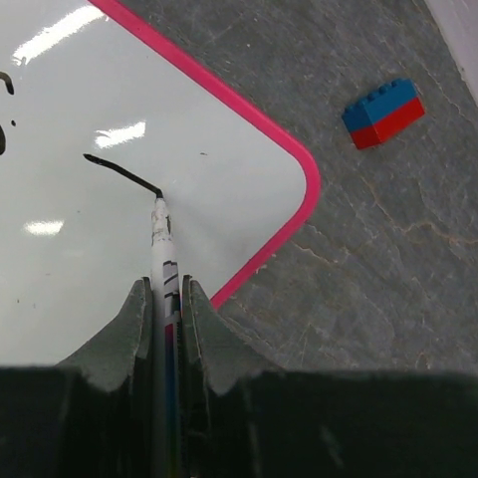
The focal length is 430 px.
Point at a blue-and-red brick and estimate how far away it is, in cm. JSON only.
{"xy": [377, 117], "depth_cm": 39.9}
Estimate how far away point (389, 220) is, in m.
0.442
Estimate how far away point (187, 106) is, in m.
0.166
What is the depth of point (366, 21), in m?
0.434
